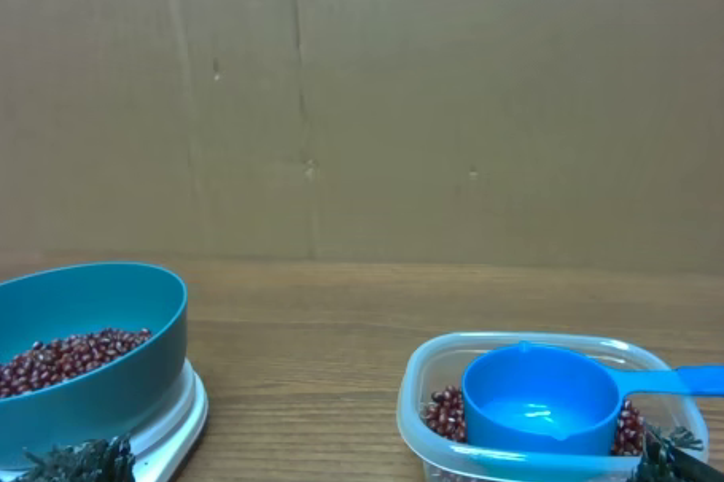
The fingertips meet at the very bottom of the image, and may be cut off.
[INFO] gripper advance to level with the small blue scoop: 19.4cm
[INFO] measured depth of the bowl at (61,303): 38.8cm
[INFO] the bowl at (61,303) left or right of hand: left
